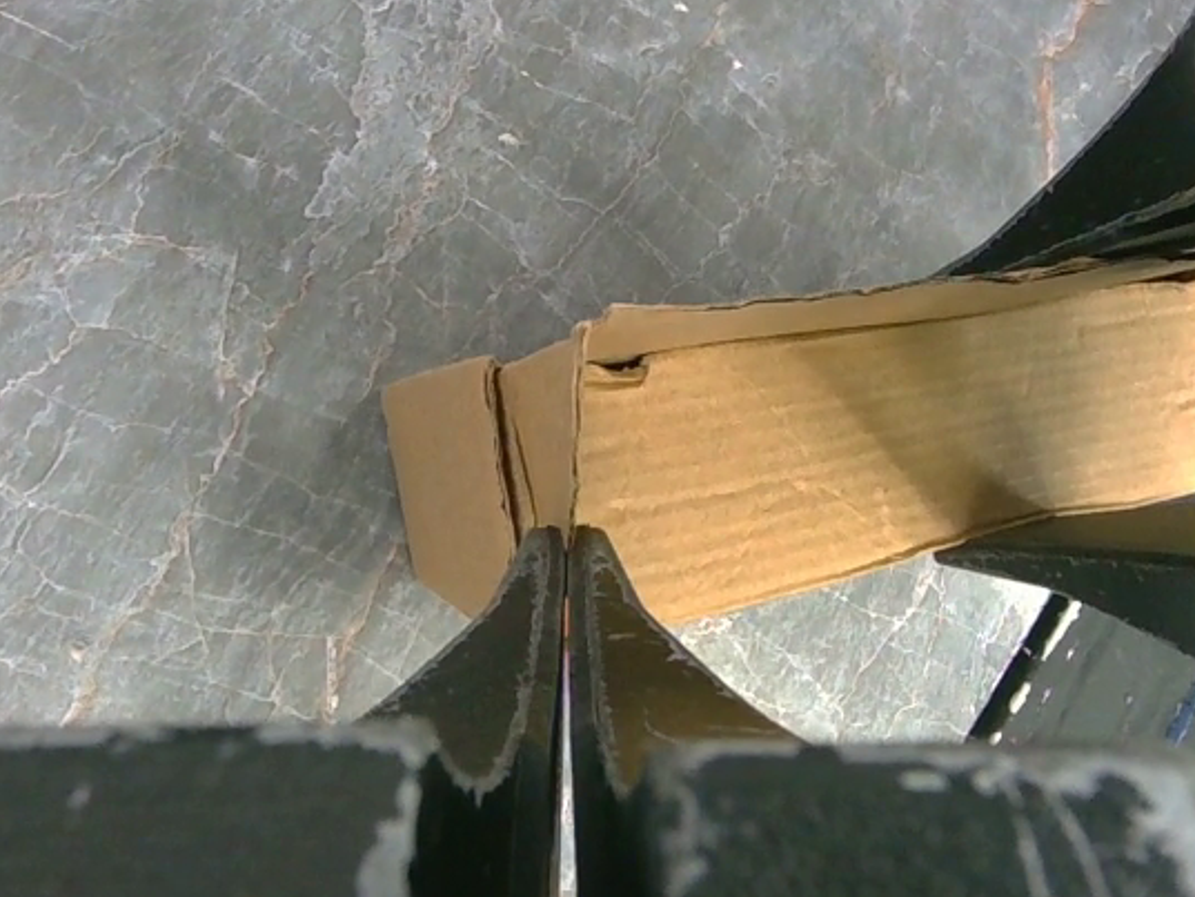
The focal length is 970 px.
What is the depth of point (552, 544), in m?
0.135
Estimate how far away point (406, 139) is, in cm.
25.6
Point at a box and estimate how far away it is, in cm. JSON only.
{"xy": [791, 439], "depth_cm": 17.5}
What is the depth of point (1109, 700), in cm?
31.8
